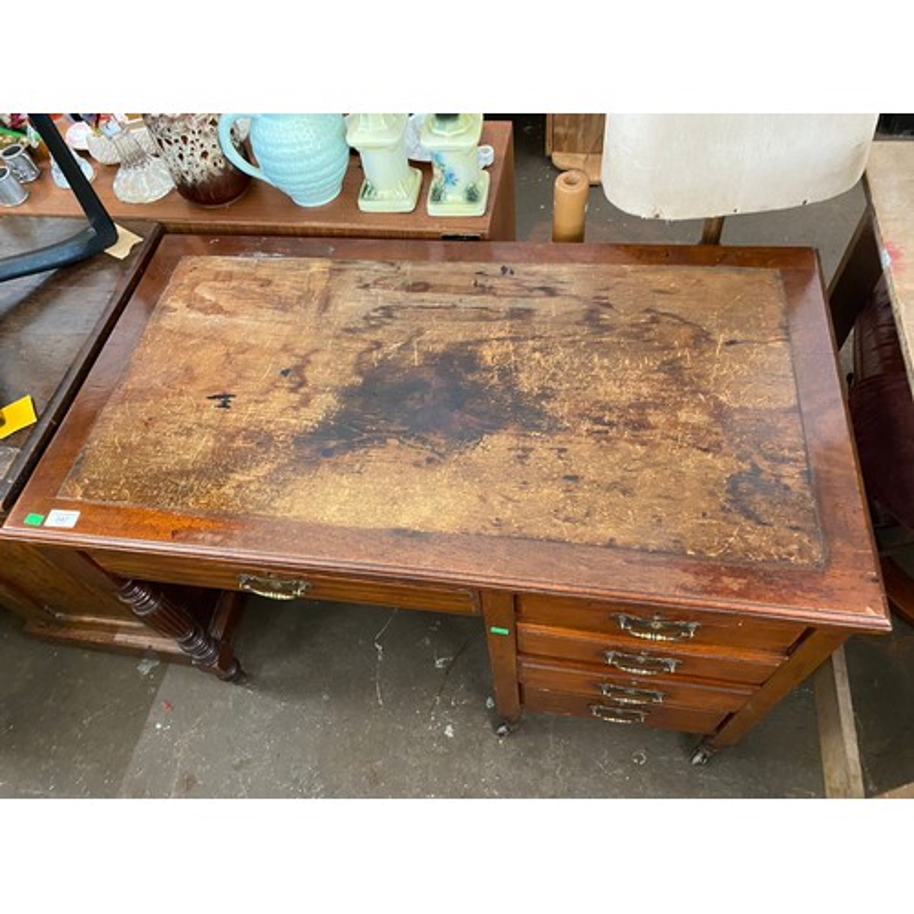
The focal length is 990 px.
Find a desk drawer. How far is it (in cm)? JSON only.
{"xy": [286, 582], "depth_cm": 134.4}
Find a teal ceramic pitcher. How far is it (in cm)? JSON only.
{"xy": [293, 152], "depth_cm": 147.4}
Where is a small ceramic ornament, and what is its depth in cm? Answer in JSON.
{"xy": [456, 165], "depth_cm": 150.0}
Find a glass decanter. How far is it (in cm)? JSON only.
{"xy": [138, 170], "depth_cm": 162.8}
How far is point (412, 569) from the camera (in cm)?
119.1
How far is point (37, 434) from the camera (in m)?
1.37
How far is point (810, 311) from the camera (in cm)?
134.4
